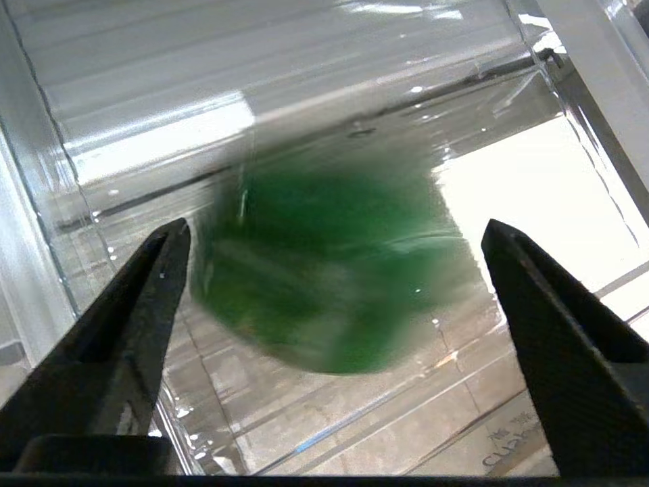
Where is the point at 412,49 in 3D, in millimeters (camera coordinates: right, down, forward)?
(62, -139, 315)

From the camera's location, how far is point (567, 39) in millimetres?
311

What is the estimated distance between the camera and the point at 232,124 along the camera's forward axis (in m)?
0.27

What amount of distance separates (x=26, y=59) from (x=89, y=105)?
0.134 ft

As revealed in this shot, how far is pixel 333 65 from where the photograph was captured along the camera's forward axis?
0.973 feet

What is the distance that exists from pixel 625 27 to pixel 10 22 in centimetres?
37.8

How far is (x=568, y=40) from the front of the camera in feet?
1.02

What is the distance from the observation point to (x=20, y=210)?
185mm

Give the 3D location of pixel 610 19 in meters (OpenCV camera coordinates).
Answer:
(0.186, -0.146, 0.291)

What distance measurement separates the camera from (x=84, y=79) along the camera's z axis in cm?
24.4

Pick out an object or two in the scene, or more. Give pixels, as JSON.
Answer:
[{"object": "clear drawer", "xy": [38, 170]}]

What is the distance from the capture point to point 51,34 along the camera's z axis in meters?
0.24

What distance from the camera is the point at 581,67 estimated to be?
308 mm

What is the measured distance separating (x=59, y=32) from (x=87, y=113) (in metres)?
0.05

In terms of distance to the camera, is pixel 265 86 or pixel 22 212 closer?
pixel 22 212

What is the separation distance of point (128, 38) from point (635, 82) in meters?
0.33

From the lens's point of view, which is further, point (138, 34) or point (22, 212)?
point (138, 34)
